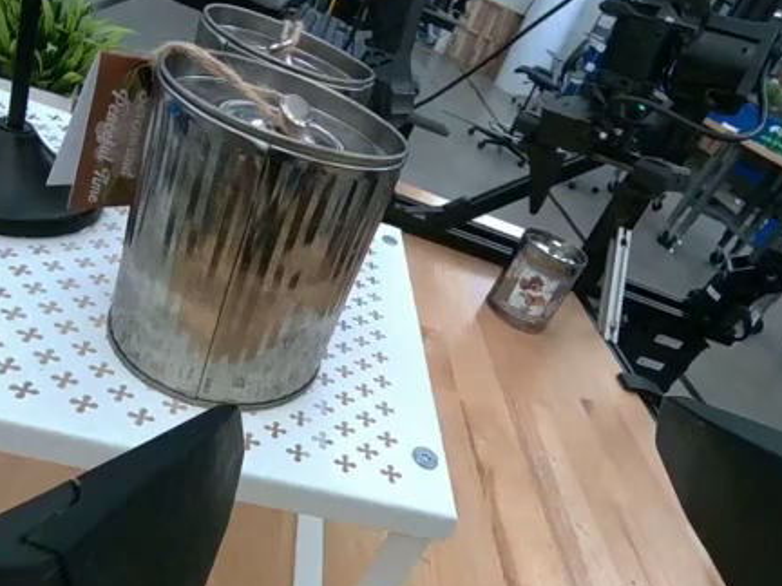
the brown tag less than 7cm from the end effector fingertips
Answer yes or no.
no
